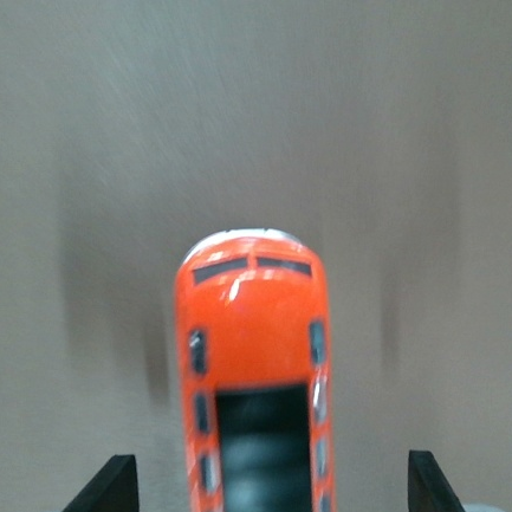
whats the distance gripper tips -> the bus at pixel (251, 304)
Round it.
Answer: 6 cm
